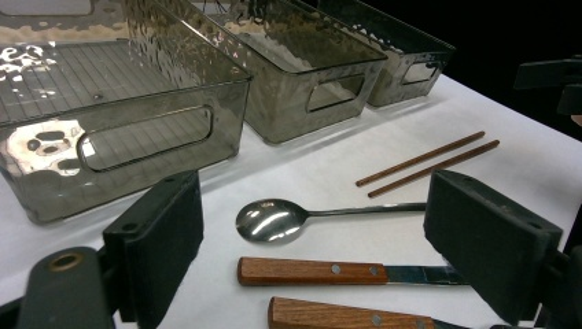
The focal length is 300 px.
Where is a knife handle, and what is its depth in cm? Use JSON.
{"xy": [261, 270], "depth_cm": 17.9}
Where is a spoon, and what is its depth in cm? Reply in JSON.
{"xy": [272, 218], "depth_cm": 22.1}
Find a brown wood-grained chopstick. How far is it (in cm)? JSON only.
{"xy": [478, 135], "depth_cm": 40.4}
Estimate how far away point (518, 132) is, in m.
0.451
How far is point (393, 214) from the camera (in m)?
0.254
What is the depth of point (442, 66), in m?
0.433
